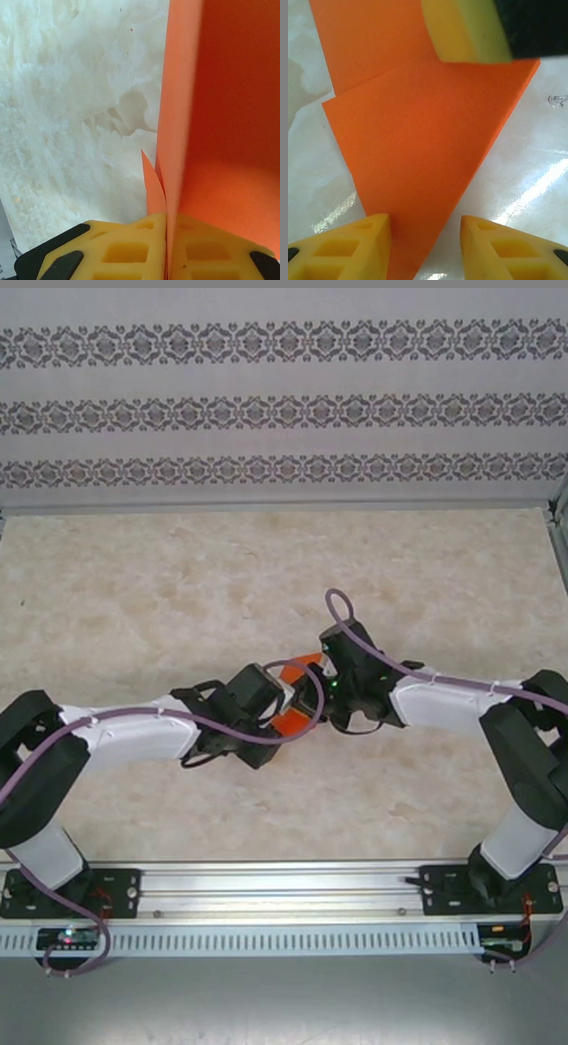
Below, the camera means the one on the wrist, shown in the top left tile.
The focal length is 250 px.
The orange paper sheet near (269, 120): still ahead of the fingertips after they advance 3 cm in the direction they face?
no
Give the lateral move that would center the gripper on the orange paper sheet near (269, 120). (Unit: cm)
That's 3.6 cm to the right.
